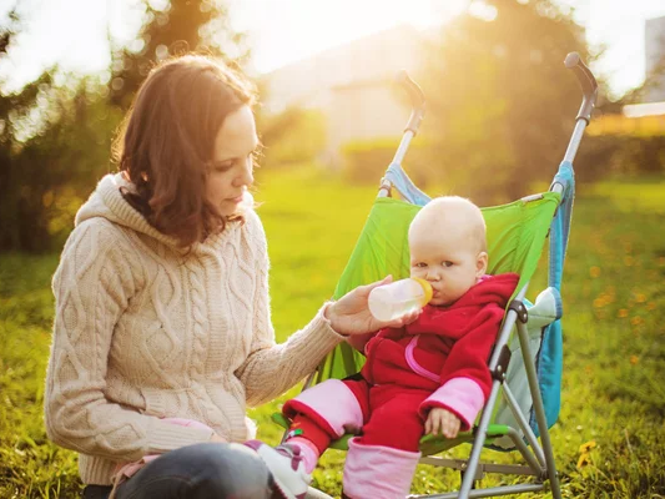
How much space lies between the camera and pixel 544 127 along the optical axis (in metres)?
12.1

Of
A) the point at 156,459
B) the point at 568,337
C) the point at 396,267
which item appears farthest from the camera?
the point at 568,337

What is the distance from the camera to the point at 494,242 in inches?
105

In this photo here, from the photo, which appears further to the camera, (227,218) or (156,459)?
(227,218)

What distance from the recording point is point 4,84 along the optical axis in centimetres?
657

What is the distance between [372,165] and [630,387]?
59.1ft

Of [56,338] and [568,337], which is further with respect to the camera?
[568,337]

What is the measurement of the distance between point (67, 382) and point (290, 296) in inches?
187

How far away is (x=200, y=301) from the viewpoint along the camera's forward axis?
2.08m

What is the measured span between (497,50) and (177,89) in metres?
11.3

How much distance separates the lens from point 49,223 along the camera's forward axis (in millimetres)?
8730

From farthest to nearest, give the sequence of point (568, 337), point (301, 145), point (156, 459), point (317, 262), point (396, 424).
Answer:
point (301, 145), point (317, 262), point (568, 337), point (396, 424), point (156, 459)

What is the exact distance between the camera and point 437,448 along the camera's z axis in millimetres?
2038

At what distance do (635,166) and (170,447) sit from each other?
20178 mm

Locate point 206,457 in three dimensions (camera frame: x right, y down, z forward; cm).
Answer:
(-28, 47, 160)

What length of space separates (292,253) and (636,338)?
192 inches

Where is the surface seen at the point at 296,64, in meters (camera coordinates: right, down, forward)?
(-1.77, -9.09, 34.73)

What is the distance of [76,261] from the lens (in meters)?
1.89

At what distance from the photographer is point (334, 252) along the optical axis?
29.2ft

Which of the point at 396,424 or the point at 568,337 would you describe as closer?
the point at 396,424

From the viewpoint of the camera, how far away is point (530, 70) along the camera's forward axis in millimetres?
12056

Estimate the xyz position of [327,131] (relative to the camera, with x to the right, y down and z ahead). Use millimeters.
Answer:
(-213, -5109, 30650)

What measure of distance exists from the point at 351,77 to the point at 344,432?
31.6 m
